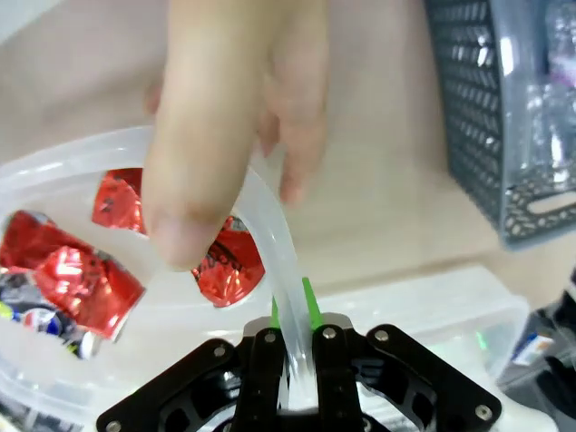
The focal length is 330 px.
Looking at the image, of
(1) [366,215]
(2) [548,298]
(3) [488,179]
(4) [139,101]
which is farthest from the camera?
(2) [548,298]

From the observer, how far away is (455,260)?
39.6 centimetres

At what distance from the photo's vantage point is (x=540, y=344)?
128.2 centimetres

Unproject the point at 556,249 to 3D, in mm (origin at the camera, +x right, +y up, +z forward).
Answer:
(428, -51, 399)

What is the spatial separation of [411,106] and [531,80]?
158mm

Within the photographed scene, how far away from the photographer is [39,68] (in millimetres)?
267

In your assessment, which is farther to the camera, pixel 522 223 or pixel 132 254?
pixel 132 254

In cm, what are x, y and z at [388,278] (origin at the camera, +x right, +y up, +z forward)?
(12.9, -7.9, 40.4)

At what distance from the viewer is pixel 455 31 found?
22.1 centimetres

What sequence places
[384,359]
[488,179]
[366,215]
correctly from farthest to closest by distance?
[366,215] > [488,179] > [384,359]

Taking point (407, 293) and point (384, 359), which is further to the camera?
point (407, 293)

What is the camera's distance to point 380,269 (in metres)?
0.396

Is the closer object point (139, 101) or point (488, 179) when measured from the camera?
point (488, 179)

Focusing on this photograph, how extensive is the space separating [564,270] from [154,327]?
0.657 meters

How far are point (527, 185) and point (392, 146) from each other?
170 millimetres

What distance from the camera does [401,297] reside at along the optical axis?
385 mm

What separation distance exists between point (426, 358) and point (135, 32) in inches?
13.49

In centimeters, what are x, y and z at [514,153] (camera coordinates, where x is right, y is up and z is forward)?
(26.5, 7.4, 31.7)

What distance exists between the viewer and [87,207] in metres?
0.324

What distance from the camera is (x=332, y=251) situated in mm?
382

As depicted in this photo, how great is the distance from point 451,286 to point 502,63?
0.951 feet

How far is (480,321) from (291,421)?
0.336 metres

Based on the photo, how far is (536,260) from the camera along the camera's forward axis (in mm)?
405
